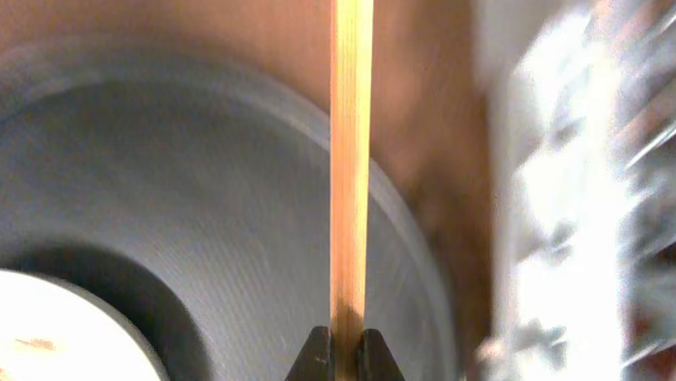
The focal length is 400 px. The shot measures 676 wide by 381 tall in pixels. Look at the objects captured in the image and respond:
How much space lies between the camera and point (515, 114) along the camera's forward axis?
7.70 inches

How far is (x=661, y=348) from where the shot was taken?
192 mm

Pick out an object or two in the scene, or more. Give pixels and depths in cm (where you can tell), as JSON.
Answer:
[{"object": "wooden chopsticks", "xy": [351, 165]}, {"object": "large round black tray", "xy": [200, 227], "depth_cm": 22.2}]

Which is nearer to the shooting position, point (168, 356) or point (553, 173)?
point (553, 173)

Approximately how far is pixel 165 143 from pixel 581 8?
0.698 ft

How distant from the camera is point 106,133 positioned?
0.22 metres

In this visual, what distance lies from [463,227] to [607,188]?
0.07 m

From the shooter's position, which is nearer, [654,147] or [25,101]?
[654,147]

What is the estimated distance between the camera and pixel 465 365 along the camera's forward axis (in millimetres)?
215

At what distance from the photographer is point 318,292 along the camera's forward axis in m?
0.22

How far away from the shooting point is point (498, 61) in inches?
7.62

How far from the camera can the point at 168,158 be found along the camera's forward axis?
8.58 inches

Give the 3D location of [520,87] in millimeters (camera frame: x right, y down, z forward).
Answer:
(88, -50, 193)

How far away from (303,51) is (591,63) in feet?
0.44

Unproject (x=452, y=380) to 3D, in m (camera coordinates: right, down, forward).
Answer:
(0.063, 0.105, 0.217)

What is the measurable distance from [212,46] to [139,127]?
0.191 ft

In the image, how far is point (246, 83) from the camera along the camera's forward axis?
0.682 ft
